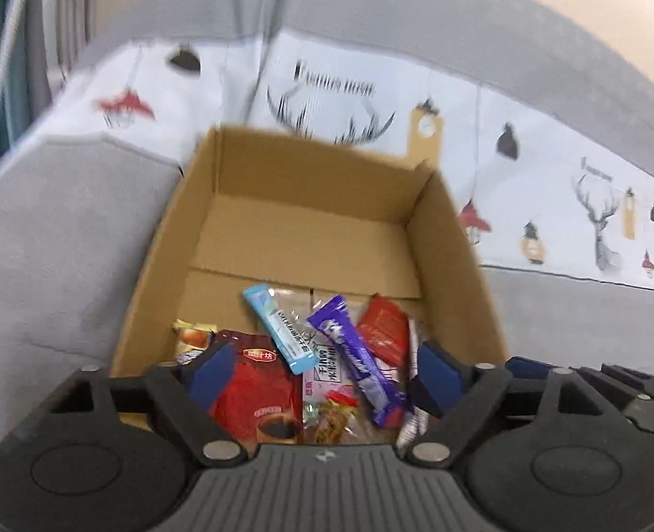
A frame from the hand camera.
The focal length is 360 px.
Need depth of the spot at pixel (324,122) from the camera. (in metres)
0.488 m
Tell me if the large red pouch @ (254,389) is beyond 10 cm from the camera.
Yes
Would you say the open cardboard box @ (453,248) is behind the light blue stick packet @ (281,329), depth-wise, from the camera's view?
Yes
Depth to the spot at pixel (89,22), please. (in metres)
0.584 m
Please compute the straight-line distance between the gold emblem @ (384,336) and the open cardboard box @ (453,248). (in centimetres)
12.1 cm
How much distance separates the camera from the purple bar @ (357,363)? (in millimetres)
299 mm
